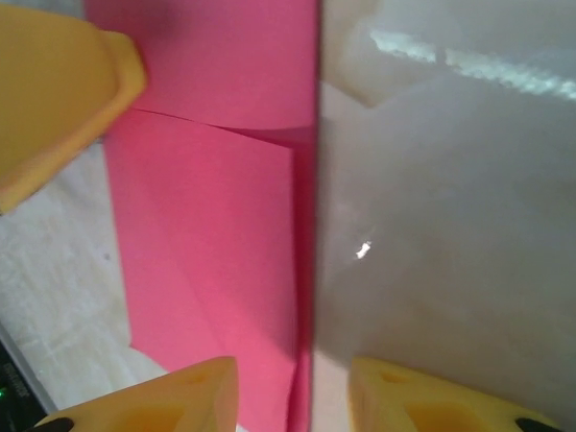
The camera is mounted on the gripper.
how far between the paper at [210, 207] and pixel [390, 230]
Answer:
0.054 metres
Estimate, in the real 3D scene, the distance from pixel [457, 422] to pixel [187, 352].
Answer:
0.098 metres
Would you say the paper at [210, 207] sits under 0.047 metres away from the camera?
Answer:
no
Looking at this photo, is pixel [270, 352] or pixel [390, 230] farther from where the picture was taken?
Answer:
pixel [270, 352]
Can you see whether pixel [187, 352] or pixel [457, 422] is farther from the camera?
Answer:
pixel [187, 352]
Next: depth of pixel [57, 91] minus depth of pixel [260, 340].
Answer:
-0.039 metres
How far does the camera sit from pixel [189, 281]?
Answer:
0.130 metres
